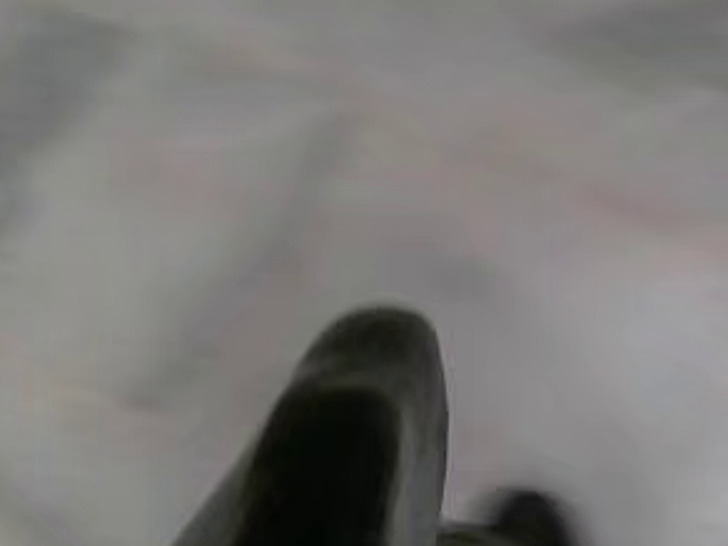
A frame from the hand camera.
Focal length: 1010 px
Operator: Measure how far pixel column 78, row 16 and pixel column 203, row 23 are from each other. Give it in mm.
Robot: 99 millimetres
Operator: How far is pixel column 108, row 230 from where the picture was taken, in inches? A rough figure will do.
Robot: 30 inches
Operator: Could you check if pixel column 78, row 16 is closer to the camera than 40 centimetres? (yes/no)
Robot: no
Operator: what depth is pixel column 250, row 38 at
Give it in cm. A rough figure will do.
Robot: 76 centimetres
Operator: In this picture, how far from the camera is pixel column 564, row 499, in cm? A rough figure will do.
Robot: 60 centimetres
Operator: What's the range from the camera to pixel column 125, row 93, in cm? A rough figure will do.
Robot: 77 centimetres
